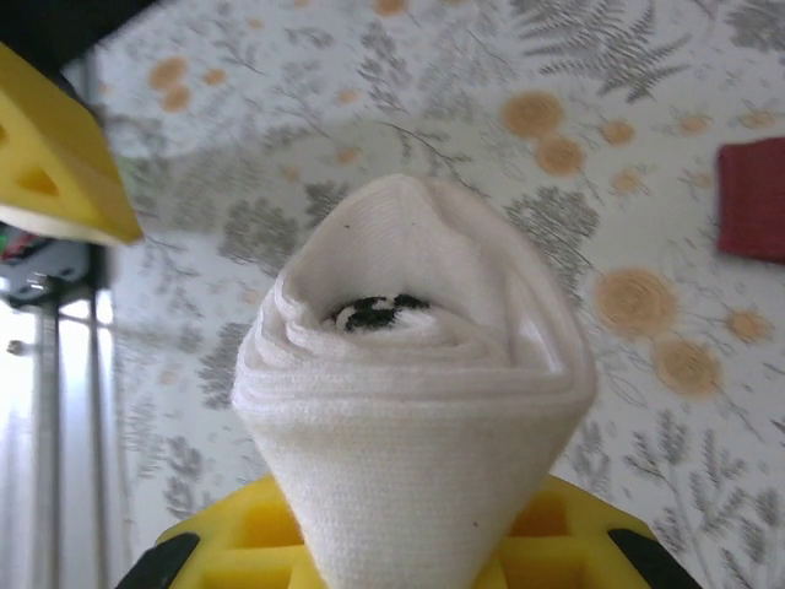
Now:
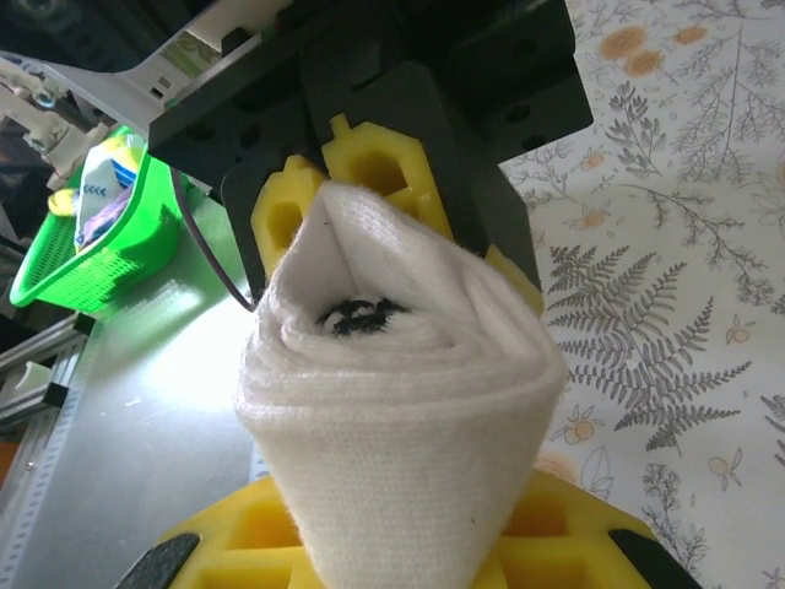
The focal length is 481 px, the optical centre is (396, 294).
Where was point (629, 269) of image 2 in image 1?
hidden
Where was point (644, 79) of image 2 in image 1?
[392, 19]
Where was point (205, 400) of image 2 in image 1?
out of view
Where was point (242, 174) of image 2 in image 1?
moved
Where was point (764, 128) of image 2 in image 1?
[488, 73]
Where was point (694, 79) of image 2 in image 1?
[434, 23]
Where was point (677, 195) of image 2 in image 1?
[420, 132]
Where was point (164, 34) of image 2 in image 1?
moved
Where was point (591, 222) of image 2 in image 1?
[345, 158]
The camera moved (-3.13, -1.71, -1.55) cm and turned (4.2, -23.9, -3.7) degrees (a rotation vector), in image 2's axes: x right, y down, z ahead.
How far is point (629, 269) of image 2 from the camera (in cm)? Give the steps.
Same point in image 1: hidden, so can't triangulate
Depth by eye ≈ 31.6 cm
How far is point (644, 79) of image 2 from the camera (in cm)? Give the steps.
Same point in image 1: (392, 19)
Lens distortion: small
Without the rotation = (392, 19) rotated by (-4.2, 23.9, 3.7) degrees = (619, 48)
Shift in y = 48 − 79 = -31 px
Pixels from centre = 48 − 294 = -246 px
Depth = (focal length × move down − pixels from centre × move ahead) ÷ shift = (481 × (-1.71) − (-246) × (-1.55)) ÷ (-31) = (-822.51 − 381.3) ÷ (-31) = -1203.81 ÷ (-31) = 38.8 cm
